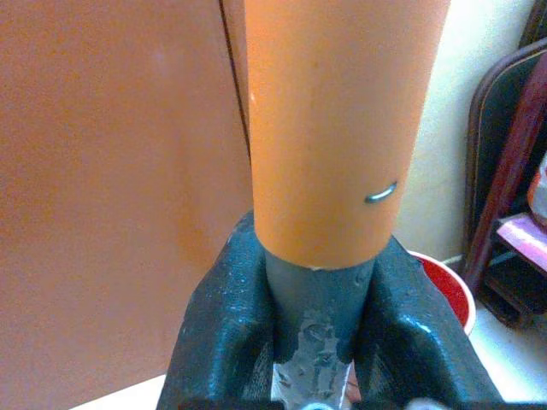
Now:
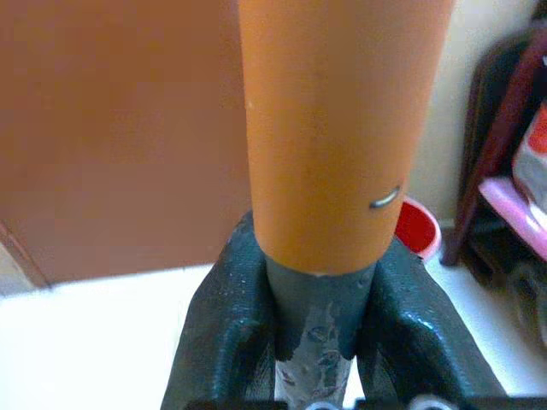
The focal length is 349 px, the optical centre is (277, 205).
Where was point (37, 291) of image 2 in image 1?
out of view
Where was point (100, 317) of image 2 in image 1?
out of view
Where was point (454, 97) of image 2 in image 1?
[451, 133]
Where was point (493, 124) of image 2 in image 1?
[501, 157]
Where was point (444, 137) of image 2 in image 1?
[444, 176]
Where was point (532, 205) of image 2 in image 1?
out of view
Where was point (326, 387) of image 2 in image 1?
on the gripper
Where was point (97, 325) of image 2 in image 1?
out of view
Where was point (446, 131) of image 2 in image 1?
[446, 170]
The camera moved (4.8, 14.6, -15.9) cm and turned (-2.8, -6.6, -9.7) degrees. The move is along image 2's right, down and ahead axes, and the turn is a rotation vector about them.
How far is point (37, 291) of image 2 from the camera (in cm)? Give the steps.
Match in image 1: out of view, so can't triangulate
Depth ≈ 106.5 cm
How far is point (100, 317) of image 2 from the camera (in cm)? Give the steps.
Match in image 1: out of view, so can't triangulate
Depth ≈ 97.7 cm
